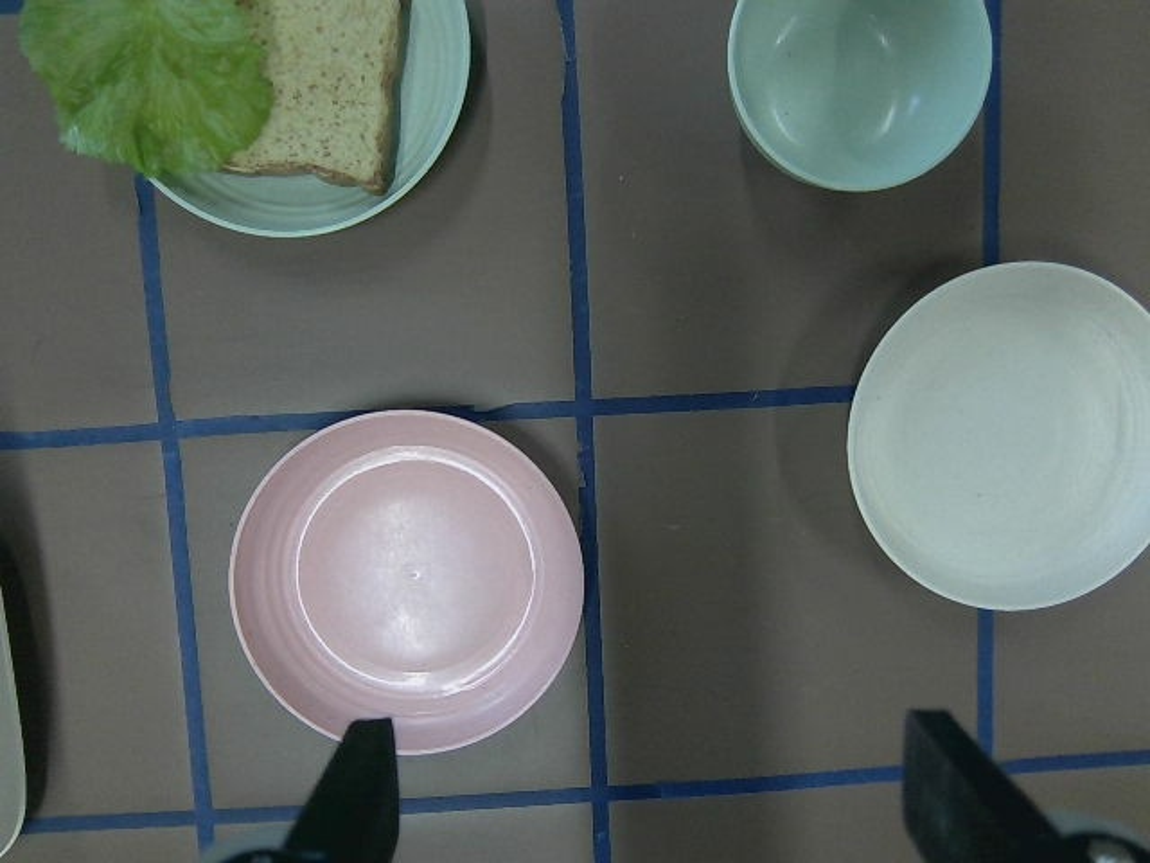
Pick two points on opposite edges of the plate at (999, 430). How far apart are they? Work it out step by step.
True size: about 19.9 cm
Edges: (999, 265), (999, 608)
Size in the image = 608 - 265 = 343 px
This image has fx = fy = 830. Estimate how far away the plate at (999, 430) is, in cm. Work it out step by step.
Depth = focal length * true size / size in the image = 830 * 19.9 / 343 = 48.2 cm
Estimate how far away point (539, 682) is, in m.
0.49
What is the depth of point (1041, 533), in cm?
50.0
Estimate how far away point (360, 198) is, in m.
0.46
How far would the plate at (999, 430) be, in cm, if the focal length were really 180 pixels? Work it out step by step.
Depth = focal length * true size / size in the image = 180 * 19.9 / 343 = 10.4 cm
